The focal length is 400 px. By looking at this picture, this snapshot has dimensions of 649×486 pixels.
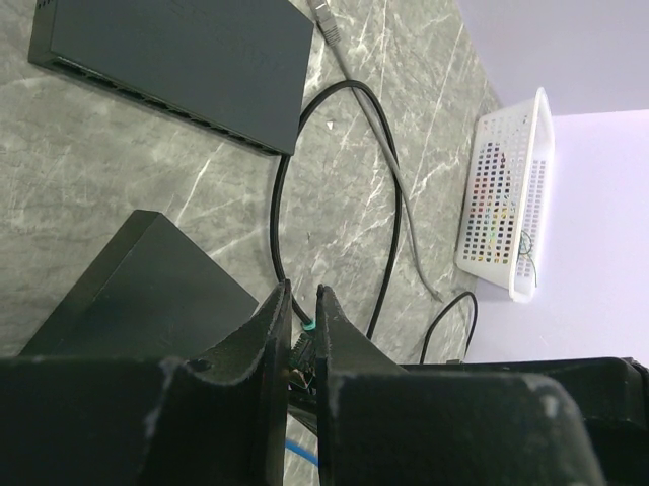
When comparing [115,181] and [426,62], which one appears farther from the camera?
[426,62]

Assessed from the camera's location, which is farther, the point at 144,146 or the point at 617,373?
the point at 144,146

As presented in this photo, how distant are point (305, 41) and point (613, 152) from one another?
0.76 m

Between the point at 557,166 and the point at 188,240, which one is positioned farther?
the point at 557,166

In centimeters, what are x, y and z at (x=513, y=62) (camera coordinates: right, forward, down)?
(33.3, 68.6, -32.1)

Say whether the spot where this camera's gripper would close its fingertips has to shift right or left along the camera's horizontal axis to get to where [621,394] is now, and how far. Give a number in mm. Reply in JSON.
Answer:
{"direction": "right", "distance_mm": 98}

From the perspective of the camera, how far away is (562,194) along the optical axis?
810 millimetres

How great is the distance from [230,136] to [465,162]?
0.54m

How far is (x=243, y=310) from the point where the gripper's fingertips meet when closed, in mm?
127

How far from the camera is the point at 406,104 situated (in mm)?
479

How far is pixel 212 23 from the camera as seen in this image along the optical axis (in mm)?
221

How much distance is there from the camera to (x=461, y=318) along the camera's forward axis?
0.78 m

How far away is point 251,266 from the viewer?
0.30 m

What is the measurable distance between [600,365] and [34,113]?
0.821ft

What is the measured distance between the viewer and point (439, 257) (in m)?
0.64

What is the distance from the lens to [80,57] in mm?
170

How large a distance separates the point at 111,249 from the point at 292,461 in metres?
0.17

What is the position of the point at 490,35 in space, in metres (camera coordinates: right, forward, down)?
(0.268, 0.630, -0.337)

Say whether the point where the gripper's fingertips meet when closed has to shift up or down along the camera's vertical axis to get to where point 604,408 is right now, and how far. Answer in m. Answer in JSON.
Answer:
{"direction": "down", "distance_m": 0.033}

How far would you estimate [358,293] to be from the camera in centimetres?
43.9

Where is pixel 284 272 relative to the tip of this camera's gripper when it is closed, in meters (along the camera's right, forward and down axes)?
(-0.027, 0.185, 0.005)

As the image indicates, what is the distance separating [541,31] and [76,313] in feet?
2.31

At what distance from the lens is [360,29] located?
385 millimetres

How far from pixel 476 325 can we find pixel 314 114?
683 mm

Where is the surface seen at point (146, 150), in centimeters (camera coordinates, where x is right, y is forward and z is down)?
(-10.1, 22.5, -5.4)

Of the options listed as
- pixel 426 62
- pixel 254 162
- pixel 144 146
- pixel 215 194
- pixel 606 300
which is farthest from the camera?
pixel 606 300

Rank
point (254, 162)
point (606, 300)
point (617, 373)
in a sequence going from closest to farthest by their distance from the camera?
point (617, 373)
point (254, 162)
point (606, 300)
